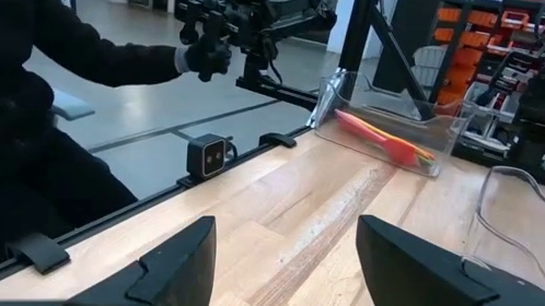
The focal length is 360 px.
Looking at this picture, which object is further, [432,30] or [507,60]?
[432,30]

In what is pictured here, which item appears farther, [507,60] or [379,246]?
[507,60]

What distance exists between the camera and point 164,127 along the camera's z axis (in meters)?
2.84

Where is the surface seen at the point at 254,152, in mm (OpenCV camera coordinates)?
(-30, 0, 568)

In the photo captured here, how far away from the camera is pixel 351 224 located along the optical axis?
422mm

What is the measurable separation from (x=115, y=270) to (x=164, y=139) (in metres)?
2.43

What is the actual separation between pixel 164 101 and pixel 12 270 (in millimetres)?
3332

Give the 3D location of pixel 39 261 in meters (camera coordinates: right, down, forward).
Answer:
(-0.196, 0.092, 0.279)

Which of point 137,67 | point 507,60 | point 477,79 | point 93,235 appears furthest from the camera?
point 477,79

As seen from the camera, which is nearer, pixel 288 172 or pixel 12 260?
pixel 12 260

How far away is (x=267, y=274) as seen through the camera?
0.32 metres

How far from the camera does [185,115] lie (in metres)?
3.19

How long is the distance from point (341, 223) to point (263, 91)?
54.7cm

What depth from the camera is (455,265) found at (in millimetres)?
72

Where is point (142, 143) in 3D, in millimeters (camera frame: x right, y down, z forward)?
(-941, -66, 2498)

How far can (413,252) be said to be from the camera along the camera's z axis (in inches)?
3.07

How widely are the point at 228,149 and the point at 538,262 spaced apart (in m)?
0.41

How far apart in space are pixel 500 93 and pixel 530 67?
45 millimetres

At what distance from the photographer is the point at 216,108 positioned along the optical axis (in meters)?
3.49

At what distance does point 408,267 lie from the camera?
3.04 inches

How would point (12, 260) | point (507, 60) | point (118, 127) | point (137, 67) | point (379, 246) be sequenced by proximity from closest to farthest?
point (379, 246)
point (12, 260)
point (507, 60)
point (137, 67)
point (118, 127)

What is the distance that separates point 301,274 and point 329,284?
2.7 centimetres

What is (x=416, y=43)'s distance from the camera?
3.19 m
